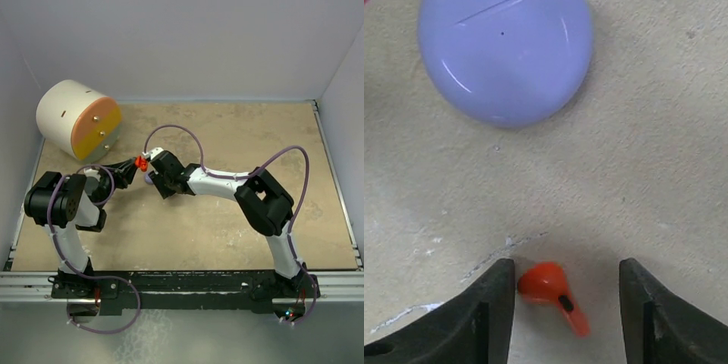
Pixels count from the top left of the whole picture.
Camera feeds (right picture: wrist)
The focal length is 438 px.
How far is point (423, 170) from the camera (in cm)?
14.5
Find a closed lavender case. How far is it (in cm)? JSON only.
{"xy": [505, 37], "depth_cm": 11.7}
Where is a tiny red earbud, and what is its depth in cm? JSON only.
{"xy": [553, 293], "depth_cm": 15.3}
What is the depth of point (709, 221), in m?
0.153
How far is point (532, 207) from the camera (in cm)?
15.0
